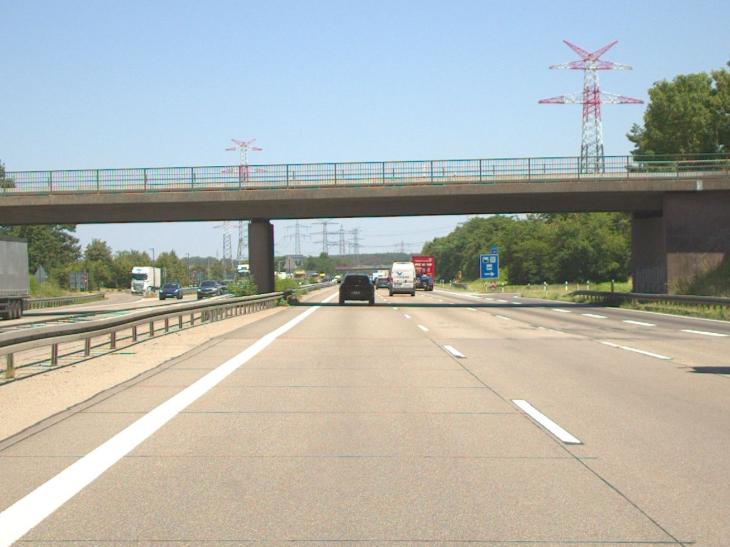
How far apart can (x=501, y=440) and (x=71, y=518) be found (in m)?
6.52

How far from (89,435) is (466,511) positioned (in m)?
6.45

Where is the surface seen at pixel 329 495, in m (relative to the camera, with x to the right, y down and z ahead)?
(-0.25, 1.53, 13.22)

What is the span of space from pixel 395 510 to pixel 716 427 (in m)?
7.58

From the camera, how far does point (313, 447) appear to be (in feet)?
54.8

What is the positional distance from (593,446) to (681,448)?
781mm

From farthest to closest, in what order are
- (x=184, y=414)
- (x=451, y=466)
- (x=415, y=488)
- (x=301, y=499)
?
(x=184, y=414) > (x=451, y=466) > (x=415, y=488) > (x=301, y=499)

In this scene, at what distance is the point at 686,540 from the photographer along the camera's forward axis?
1108 cm

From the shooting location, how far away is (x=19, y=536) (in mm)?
11115

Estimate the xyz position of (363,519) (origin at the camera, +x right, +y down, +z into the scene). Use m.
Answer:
(-0.01, 1.52, 11.89)

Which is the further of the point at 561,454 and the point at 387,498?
the point at 561,454

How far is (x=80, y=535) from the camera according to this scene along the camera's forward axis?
1121 centimetres

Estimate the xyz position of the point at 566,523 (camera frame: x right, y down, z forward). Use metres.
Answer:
(1.24, 1.53, 11.76)

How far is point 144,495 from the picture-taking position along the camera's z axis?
1311 cm

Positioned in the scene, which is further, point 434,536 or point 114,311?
point 114,311

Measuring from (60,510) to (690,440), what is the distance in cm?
740

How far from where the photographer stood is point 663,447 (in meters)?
17.1

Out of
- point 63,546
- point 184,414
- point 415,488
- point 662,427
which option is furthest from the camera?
point 184,414

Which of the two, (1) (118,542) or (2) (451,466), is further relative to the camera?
(2) (451,466)

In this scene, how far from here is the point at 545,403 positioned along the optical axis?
22513 millimetres

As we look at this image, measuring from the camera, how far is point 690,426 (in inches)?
769

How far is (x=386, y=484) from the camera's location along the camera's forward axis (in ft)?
45.6

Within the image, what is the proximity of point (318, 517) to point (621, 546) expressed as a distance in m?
2.12
